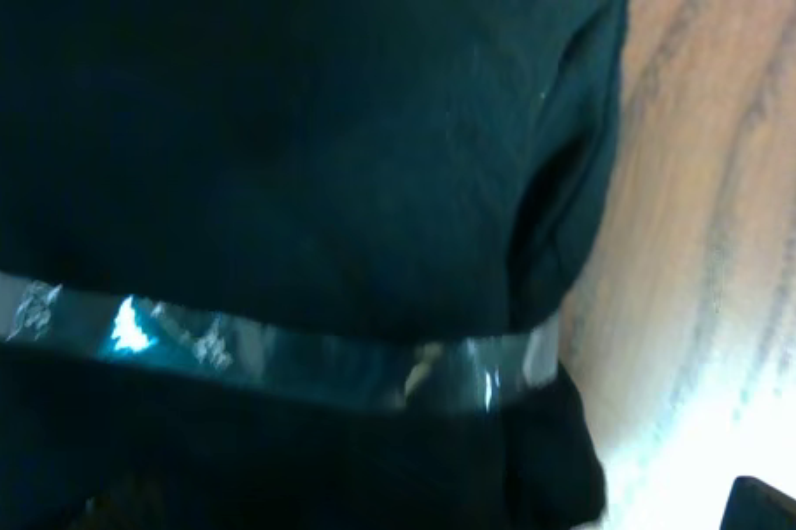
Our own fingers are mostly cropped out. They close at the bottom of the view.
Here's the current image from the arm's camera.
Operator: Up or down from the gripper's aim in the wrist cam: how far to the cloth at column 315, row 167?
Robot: 5.3 centimetres up.
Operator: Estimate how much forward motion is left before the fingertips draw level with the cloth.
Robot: About 2.8 centimetres.
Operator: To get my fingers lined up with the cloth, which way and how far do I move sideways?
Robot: 2.2 centimetres to the left.
